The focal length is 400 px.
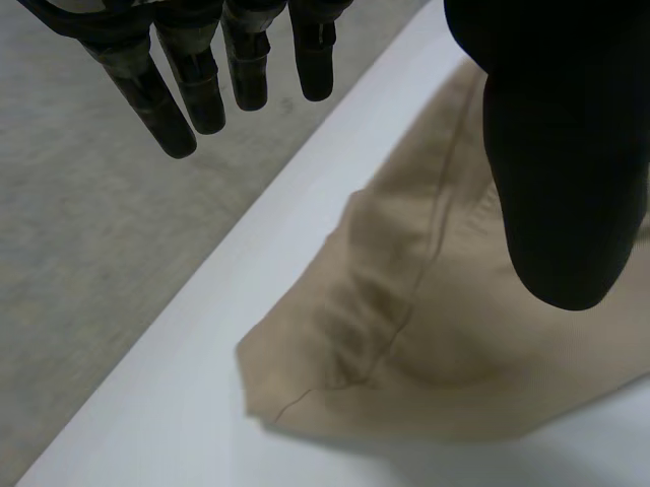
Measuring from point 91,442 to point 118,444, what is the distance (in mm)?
69

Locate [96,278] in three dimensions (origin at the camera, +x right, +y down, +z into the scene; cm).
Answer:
(-33.9, 4.7, 58.6)

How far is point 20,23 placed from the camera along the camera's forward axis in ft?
1.693

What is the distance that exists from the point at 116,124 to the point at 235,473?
50.6 cm

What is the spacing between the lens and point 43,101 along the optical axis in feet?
1.753

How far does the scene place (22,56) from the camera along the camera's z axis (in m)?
0.519

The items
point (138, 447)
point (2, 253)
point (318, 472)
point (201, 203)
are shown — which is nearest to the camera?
point (318, 472)

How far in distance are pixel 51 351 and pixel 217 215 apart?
31.2 cm

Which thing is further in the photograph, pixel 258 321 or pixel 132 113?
pixel 132 113

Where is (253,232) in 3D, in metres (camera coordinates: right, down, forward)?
(-0.112, -0.022, 0.616)

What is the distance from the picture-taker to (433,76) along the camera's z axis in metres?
0.532

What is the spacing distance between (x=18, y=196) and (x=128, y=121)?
0.179 metres

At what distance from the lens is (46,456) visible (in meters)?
0.545

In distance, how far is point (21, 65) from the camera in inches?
20.45

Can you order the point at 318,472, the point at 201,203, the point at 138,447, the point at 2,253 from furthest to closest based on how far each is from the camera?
the point at 201,203 → the point at 2,253 → the point at 138,447 → the point at 318,472

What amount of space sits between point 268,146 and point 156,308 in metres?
0.335

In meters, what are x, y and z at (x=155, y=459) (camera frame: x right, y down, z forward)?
(-0.169, 0.211, 0.392)

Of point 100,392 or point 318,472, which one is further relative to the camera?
point 100,392

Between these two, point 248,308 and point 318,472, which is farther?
point 248,308

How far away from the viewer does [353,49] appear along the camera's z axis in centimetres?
79.3

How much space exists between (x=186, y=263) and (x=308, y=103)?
1.205 ft

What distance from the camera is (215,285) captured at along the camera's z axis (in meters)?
0.580

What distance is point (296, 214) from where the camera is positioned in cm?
55.1
